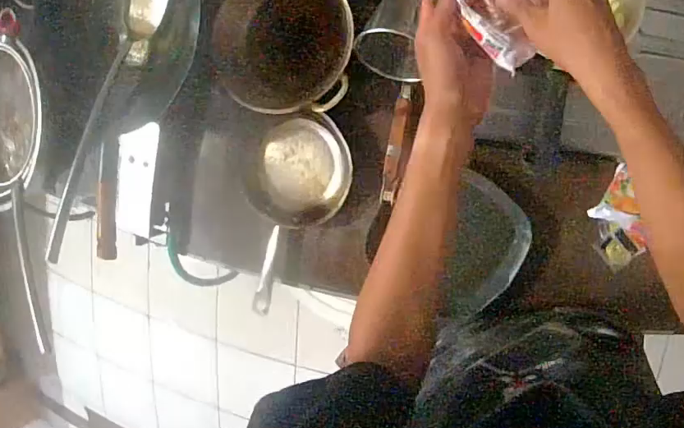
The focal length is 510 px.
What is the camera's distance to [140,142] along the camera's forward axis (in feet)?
2.96

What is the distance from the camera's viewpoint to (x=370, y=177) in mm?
846

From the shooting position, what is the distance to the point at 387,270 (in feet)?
1.49

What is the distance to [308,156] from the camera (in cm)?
87.9

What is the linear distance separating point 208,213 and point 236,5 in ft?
1.26

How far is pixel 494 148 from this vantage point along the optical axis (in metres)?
0.75

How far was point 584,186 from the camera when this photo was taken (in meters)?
0.77

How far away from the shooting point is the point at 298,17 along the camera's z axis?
804mm

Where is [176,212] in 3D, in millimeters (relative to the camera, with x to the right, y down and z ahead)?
(-331, 10, 978)

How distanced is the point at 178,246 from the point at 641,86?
88.0cm

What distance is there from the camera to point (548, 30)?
37.4 cm

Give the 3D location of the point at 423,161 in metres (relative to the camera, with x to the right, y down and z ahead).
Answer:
(0.073, -0.048, 0.448)

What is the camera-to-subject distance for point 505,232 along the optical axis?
798mm

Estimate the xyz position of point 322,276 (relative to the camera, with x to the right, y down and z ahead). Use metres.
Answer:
(-0.037, 0.112, 0.918)
